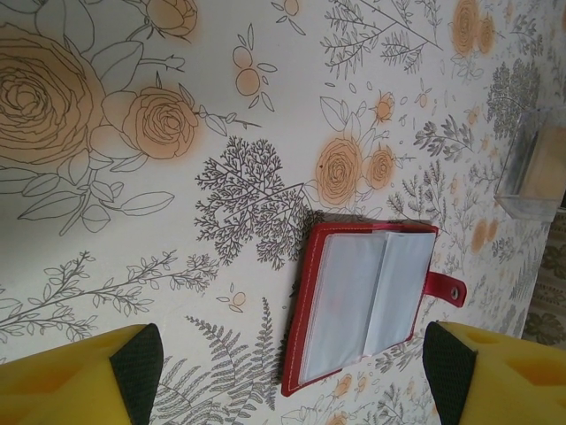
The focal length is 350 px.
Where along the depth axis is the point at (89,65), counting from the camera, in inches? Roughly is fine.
~4 in.

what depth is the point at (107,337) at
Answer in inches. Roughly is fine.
~3 in.

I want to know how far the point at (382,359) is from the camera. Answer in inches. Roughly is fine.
~11 in.

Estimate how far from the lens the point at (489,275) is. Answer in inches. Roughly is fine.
~17 in.

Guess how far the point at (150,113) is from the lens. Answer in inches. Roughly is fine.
~5 in.

